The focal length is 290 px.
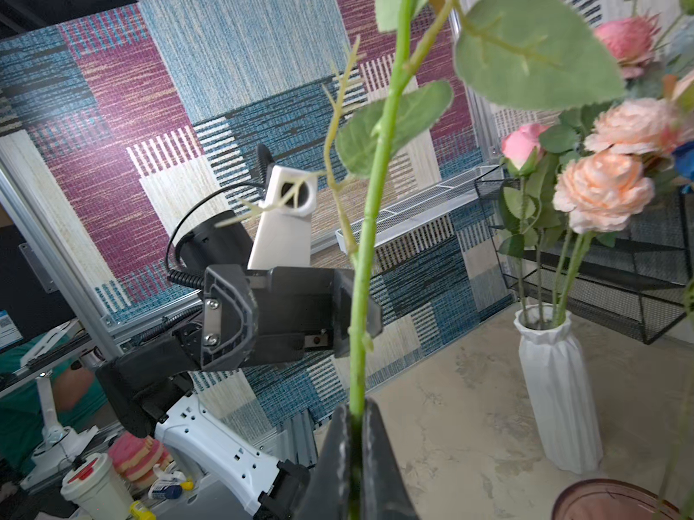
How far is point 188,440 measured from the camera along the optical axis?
17.08 inches

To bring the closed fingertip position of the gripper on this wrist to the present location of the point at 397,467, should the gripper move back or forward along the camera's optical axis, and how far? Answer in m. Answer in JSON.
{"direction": "back", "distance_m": 0.026}

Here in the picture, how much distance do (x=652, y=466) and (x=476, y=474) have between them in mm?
242

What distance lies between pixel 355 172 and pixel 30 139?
784mm

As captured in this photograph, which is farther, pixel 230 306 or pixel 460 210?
pixel 460 210

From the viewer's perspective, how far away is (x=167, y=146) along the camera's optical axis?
2.046ft

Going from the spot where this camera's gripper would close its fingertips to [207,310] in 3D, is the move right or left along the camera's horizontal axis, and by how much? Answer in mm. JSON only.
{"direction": "left", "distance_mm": 93}

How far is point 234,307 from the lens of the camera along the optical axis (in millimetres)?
183

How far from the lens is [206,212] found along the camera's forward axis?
0.663 m

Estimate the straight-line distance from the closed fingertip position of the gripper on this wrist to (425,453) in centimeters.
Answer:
57.6

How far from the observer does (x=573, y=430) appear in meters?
0.410

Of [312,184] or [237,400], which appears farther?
[237,400]

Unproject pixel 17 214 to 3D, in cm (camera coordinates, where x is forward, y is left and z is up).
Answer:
(55.9, 61.0, 8.0)

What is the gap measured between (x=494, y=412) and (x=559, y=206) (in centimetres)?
44.9

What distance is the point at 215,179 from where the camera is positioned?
2.160 feet

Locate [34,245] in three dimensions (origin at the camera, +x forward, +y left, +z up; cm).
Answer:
(56.9, 59.0, 2.7)

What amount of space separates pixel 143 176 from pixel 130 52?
220 mm

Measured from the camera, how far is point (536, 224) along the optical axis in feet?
1.274

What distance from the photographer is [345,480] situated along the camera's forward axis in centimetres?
6.5

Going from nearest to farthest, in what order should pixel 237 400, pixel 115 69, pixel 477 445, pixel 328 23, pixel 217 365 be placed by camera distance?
pixel 217 365
pixel 477 445
pixel 115 69
pixel 328 23
pixel 237 400

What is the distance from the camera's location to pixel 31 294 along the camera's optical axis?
0.668m

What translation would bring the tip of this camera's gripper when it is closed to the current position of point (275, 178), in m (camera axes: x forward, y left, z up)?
(0.127, 0.056, 0.107)

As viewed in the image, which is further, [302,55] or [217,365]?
[302,55]

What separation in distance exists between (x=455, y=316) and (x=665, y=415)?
473mm

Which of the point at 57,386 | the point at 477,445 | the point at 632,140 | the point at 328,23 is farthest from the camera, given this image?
the point at 57,386

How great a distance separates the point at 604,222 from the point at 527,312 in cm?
19.7

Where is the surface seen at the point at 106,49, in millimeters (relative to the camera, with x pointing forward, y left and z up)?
(569, 460, 380)
